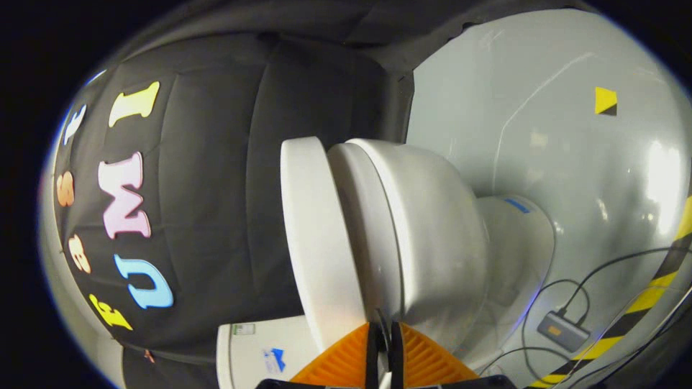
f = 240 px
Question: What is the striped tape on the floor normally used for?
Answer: It is normally used to mark hazards or boundaries.

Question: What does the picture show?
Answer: A fisheye view of a white toilet on a shiny grey floor, beside black fabric with colourful letters, with orange gripper fingers at the bottom edge.

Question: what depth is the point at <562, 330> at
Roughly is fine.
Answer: Approximately 0.17m

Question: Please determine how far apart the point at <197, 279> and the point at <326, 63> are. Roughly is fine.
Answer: Approximately 1.07m

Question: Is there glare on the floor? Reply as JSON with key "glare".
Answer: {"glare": true}

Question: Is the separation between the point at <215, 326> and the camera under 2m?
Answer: Yes

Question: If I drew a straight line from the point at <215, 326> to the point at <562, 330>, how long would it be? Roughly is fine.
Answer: Approximately 1.30m

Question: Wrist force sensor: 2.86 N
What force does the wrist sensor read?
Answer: The wrist force sensor reads 2.86 N.

